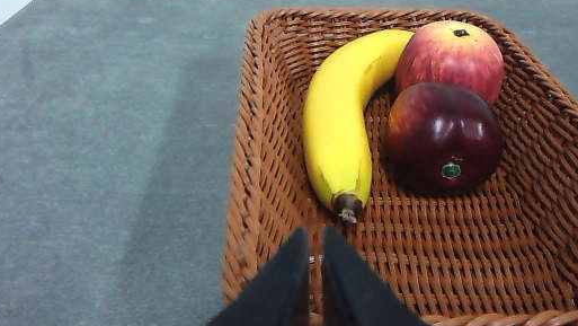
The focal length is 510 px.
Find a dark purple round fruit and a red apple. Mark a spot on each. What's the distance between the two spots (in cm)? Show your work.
Dark purple round fruit: at (444, 140), depth ≈ 26.9 cm
Red apple: at (446, 51), depth ≈ 32.0 cm
Gap in the image plane ≈ 5.5 cm
Depth gap = 32.0 - 26.9 = 5.1 cm
Distance = √(gap in the image plane² + depth gap²) = √(5.5² + 5.1²) = 7.5 cm
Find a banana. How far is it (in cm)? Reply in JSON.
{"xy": [356, 70], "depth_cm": 33.8}
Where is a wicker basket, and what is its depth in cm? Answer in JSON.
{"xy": [539, 270], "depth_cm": 25.9}
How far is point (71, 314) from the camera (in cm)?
23.1
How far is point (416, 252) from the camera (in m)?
0.262
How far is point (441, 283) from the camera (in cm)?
24.7
